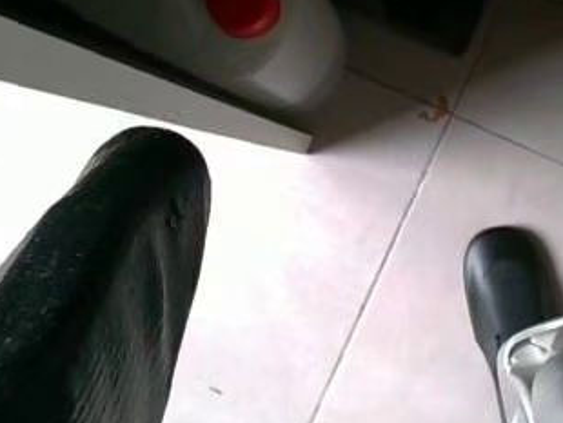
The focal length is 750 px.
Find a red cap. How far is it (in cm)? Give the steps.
Pixel: (244, 2)
Edges: (206, 2), (280, 2)
Apparent size = 280 − 206 = 74 px
Actual size ≈ 4.3 cm
Distance from the camera = focal length × actual size / apparent size = 750 × 4.3 / 74 = 43.6 cm
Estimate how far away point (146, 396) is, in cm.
7.6
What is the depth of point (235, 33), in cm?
43.4
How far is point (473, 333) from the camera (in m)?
0.65
